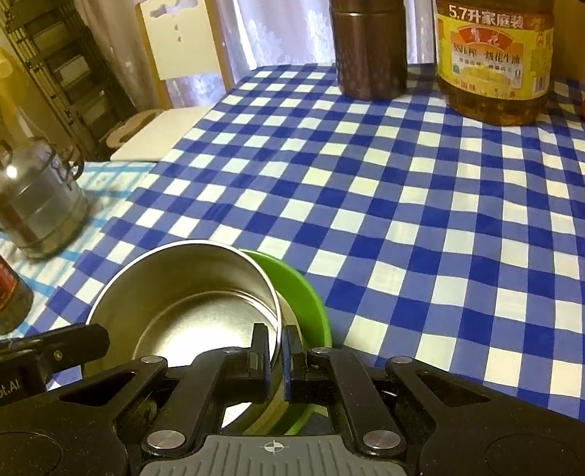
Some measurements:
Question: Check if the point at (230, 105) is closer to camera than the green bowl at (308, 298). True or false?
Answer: false

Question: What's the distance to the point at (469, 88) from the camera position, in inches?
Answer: 16.1 inches

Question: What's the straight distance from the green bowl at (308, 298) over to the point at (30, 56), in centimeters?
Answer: 210.3 centimeters

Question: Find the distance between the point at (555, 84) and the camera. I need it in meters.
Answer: 0.472 meters

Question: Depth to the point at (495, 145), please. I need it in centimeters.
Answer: 39.8 centimeters

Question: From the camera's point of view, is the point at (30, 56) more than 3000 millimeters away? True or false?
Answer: false

